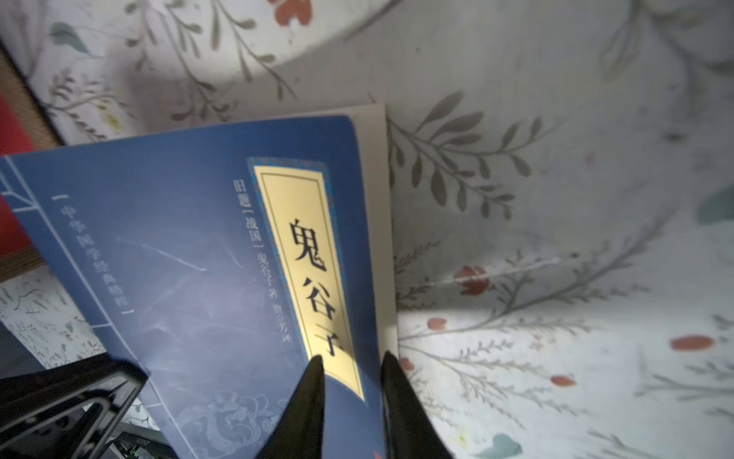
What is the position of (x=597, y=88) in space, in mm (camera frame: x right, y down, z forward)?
(59, -31, 62)

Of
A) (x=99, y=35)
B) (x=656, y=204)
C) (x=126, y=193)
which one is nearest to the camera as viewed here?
(x=656, y=204)

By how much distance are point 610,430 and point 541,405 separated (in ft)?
0.075

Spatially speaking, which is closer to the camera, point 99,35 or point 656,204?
point 656,204

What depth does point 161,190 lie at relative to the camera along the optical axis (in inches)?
3.44

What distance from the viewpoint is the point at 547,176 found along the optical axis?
0.239 feet

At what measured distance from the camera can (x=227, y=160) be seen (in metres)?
0.078

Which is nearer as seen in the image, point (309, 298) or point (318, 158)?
point (318, 158)

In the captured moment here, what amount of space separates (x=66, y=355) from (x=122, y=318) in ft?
1.431

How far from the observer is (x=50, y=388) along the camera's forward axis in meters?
0.103

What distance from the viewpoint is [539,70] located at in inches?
2.55

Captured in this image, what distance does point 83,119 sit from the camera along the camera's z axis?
0.457ft

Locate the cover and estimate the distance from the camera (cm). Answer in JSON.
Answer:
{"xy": [178, 277], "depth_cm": 10.0}

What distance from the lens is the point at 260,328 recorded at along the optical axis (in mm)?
103

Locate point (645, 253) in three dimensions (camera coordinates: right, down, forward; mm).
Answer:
(81, 7, 71)

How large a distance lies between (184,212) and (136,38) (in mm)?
76

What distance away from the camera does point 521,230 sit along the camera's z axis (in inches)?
3.19

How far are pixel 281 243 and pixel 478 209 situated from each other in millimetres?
64
